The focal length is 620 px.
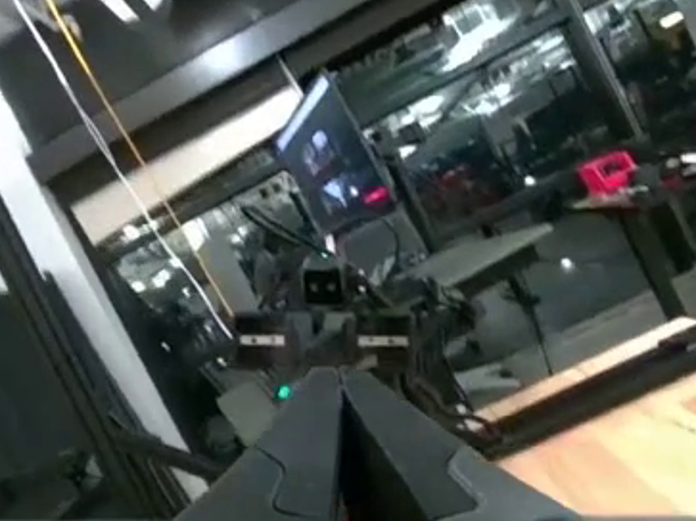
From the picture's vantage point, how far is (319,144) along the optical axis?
159.6cm

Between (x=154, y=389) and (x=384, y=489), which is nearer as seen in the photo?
(x=384, y=489)

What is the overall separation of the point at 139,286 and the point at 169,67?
1.379m

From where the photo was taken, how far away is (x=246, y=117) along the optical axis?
3.927 meters

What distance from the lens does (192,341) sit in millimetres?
3914

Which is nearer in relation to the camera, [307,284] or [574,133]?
[307,284]

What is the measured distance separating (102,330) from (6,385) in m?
0.712

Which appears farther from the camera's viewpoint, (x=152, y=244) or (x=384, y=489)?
(x=152, y=244)

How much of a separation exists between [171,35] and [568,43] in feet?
7.948

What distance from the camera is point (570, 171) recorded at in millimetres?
3975

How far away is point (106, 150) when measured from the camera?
383.5 cm

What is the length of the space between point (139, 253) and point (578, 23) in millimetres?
3034

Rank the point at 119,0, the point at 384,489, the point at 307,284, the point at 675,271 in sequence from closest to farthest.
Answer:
1. the point at 384,489
2. the point at 307,284
3. the point at 119,0
4. the point at 675,271

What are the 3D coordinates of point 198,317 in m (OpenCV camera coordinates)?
(-0.959, 0.361, 3.914)

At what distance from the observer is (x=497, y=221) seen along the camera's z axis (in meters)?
4.008

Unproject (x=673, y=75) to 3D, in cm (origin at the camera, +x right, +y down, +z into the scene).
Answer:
(190.7, -108.8, 393.9)

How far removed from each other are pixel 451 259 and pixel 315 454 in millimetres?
1656

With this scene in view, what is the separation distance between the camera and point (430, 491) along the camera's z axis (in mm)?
64

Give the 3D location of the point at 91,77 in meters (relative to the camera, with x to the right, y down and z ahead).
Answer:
(-1.601, -1.140, 3.786)

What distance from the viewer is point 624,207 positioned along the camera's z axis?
2.817 metres

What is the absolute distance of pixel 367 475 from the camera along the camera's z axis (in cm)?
8.2

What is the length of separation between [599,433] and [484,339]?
3.225 meters

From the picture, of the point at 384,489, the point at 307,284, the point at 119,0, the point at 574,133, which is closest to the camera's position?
the point at 384,489
